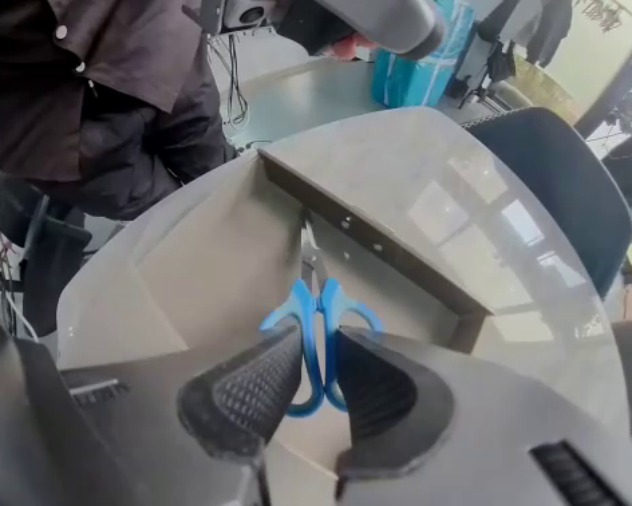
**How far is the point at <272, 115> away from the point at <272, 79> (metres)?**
0.69 m

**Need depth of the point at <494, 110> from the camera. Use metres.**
1.26 m

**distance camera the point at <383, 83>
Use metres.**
1.22 m

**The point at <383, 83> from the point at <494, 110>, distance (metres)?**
1.21 m

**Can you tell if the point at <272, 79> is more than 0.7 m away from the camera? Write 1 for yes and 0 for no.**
1

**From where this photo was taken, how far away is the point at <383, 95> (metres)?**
1.28 m

